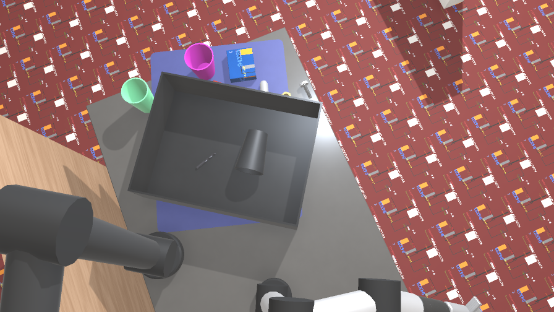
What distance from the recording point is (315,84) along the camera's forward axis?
1.890 metres

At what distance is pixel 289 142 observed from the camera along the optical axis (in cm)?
115.7

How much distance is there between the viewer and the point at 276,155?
1150 millimetres

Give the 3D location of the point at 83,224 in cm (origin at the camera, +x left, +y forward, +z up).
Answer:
(24.8, 56.7, -8.7)

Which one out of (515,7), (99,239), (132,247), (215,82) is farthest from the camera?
(515,7)

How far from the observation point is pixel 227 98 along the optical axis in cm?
116.1

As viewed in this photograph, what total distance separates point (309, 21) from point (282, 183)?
1.064m

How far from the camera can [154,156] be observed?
44.83 inches

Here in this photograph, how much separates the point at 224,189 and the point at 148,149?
21.3cm

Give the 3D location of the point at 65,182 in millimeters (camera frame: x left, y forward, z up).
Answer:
(621, 1300, -79)

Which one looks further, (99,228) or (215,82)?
(215,82)

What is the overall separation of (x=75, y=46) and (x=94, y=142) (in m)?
0.459

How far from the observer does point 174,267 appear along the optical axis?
106.4 centimetres

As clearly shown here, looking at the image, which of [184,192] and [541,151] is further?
[541,151]

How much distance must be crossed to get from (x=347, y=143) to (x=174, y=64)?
2.827 feet

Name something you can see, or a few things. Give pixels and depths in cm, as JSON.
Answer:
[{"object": "box", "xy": [241, 65], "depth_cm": 118.2}, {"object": "cup", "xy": [200, 60], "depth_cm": 119.6}]

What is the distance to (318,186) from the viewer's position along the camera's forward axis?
113.3 centimetres

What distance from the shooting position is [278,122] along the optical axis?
1.169 meters
